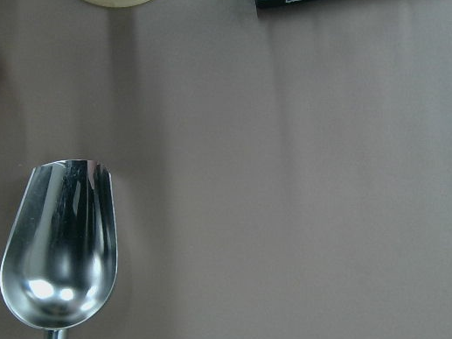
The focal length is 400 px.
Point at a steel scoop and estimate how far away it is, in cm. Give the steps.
Pixel: (60, 255)
Opposite edges: (1, 266), (107, 300)
Apparent size = √((107 - 1)² + (300 - 266)²) = 111 px
True size ≈ 9.1 cm
Distance from the camera = focal length · true size / apparent size = 400 · 9.1 / 111 = 32.8 cm
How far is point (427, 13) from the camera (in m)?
0.37
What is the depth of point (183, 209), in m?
0.37
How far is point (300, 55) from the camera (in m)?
0.37
